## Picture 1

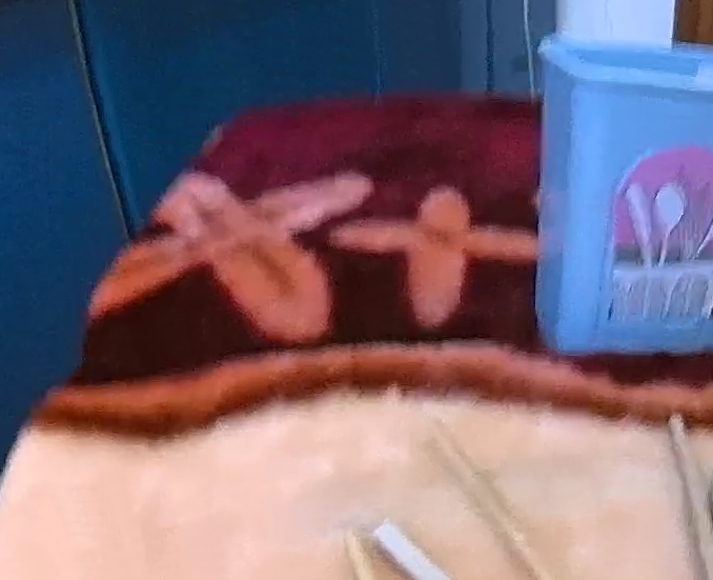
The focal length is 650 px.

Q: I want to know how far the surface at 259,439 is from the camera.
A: I'd say 209 millimetres.
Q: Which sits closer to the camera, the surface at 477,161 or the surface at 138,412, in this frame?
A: Pretty sure it's the surface at 138,412.
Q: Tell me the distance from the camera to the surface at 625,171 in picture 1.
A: The camera is 198 millimetres from the surface at 625,171 in picture 1.
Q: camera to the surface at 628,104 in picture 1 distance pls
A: The surface at 628,104 in picture 1 sits about 186 millimetres away.
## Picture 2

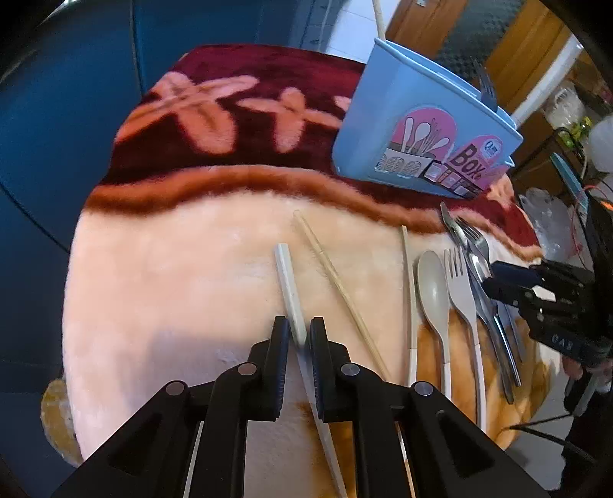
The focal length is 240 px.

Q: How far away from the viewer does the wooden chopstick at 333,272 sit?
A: Roughly 138 millimetres.
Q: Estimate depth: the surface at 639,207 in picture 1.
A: Roughly 204 millimetres.
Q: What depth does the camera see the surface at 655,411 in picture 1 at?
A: It's roughly 201 millimetres from the lens.
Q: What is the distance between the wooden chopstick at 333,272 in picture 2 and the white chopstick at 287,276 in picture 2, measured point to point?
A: Roughly 28 millimetres.
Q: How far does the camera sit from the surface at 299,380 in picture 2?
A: The depth is 113 millimetres.
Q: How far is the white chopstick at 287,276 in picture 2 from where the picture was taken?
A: Estimated at 127 millimetres.
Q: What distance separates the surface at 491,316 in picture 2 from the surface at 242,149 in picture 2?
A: That's roughly 251 millimetres.
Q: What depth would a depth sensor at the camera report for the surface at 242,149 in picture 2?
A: It's roughly 165 millimetres from the lens.
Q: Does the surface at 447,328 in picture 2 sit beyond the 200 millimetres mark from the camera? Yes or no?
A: no
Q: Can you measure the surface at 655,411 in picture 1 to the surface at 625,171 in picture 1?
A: 82 millimetres or so.
